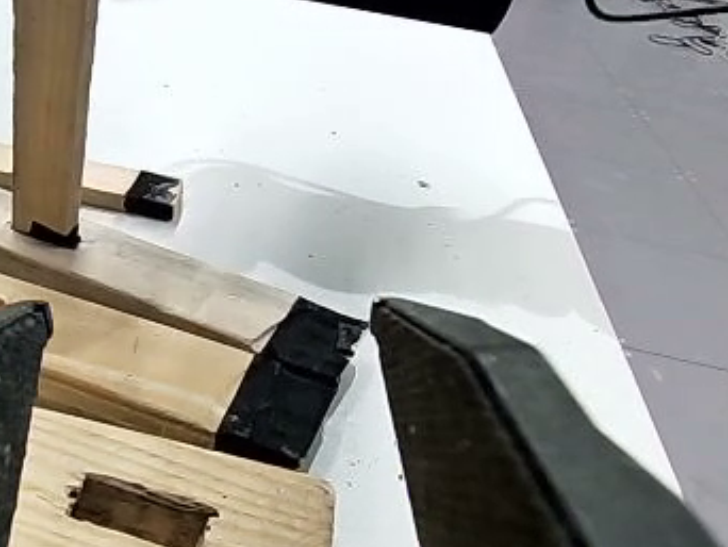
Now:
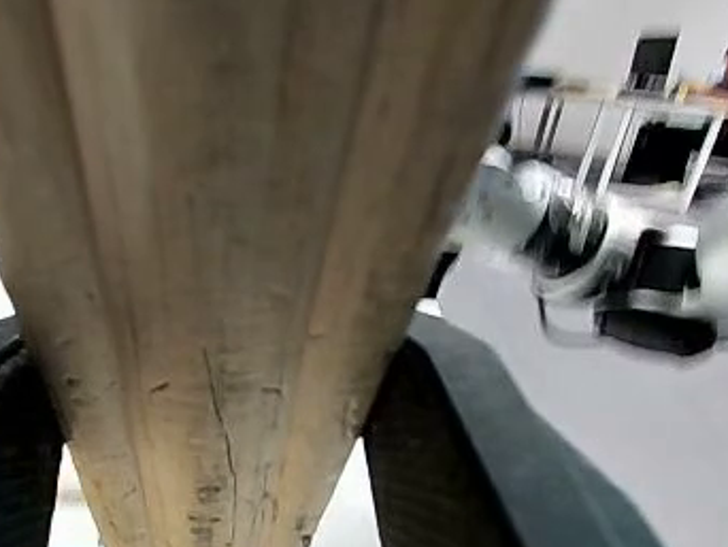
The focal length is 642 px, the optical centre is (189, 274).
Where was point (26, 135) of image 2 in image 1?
moved
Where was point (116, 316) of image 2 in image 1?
moved
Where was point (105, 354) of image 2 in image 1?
moved
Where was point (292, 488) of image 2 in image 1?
moved
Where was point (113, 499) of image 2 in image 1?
moved
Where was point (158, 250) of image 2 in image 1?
moved
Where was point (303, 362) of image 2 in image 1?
moved
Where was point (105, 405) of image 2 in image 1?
moved
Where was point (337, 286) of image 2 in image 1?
moved
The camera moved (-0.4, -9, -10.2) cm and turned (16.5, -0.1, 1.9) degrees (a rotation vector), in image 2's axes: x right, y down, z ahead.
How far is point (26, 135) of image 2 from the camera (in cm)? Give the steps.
Match in image 1: it moved, so can't triangulate
Estimated depth ≈ 5.0 cm
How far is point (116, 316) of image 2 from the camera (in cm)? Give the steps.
Match in image 1: it moved, so can't triangulate
Estimated depth ≈ 6.4 cm
